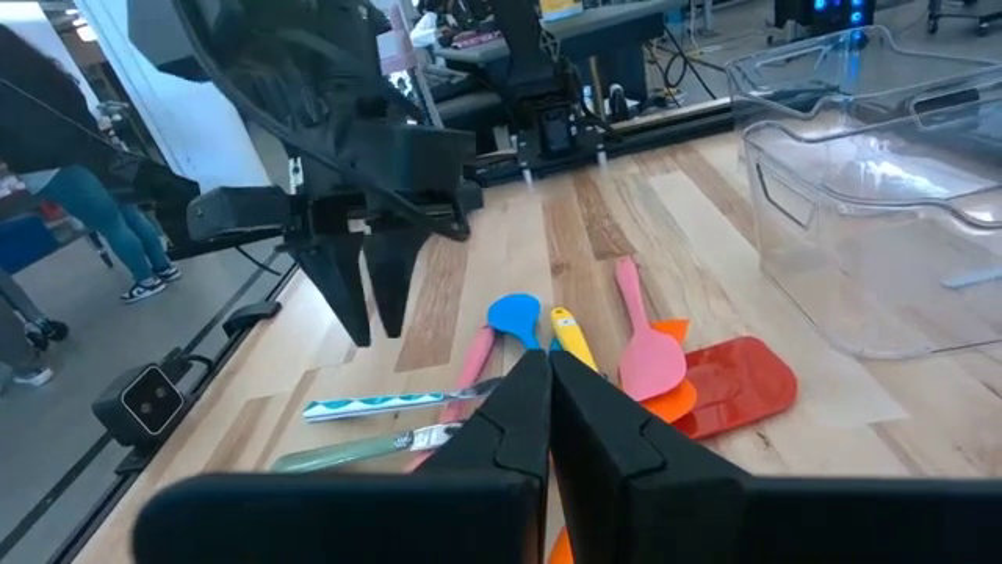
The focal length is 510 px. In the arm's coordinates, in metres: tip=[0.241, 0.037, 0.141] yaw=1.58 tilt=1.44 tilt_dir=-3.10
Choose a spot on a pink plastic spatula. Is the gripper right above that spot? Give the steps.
Pink plastic spatula: at (652, 361)
Going straight down, the gripper lands: below the picture
Error right in the picture ≈ 0.047 m
Error up in the picture ≈ 0.158 m
Picture right, in the arm's axes = (cos(yaw), sin(yaw)) = (cos(1.58), sin(1.58)) = (-0.009, 1.000)
Picture up, in the arm's axes = (-sin(yaw), cos(yaw)) = (-1.000, -0.009)
Move = error right · picture right + error up · picture up = 0.047 · (-0.009, 1.000) + 0.158 · (-1.000, -0.009) = (-0.158, 0.046) m
Goal = tip + move = (0.241, 0.037) + (-0.158, 0.046) = (0.083, 0.083) m
Distance to move = √((-0.158)² + 0.046²) = 0.165 m
Lined up (within 0.02 m)? 0.165 ≥ 0.02, so no
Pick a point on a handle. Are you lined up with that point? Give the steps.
Handle: at (318, 459)
Going straight down, the gripper lands: below the picture
Error right in the picture ≈ -0.174 m
Error up in the picture ≈ 0.151 m
Picture right, in the arm's axes = (cos(yaw), sin(yaw)) = (cos(1.58), sin(1.58)) = (-0.009, 1.000)
Picture up, in the arm's axes = (-sin(yaw), cos(yaw)) = (-1.000, -0.009)
Move = error right · picture right + error up · picture up = -0.174 · (-0.009, 1.000) + 0.151 · (-1.000, -0.009) = (-0.149, -0.175) m
Goal = tip + move = (0.241, 0.037) + (-0.149, -0.175) = (0.092, -0.138) m
Distance to move = √((-0.149)² + (-0.175)²) = 0.230 m
Lined up (within 0.02 m)? 0.230 ≥ 0.02, so no
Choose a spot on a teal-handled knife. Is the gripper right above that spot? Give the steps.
Teal-handled knife: at (329, 409)
Going straight down, the gripper lands: below the picture
Error right in the picture ≈ -0.178 m
Error up in the picture ≈ 0.195 m
Picture right, in the arm's axes = (cos(yaw), sin(yaw)) = (cos(1.58), sin(1.58)) = (-0.009, 1.000)
Picture up, in the arm's axes = (-sin(yaw), cos(yaw)) = (-1.000, -0.009)
Move = error right · picture right + error up · picture up = -0.178 · (-0.009, 1.000) + 0.195 · (-1.000, -0.009) = (-0.193, -0.180) m
Goal = tip + move = (0.241, 0.037) + (-0.193, -0.180) = (0.048, -0.143) m
Distance to move = √((-0.193)² + (-0.180)²) = 0.264 m
Lined up (within 0.02 m)? 0.264 ≥ 0.02, so no
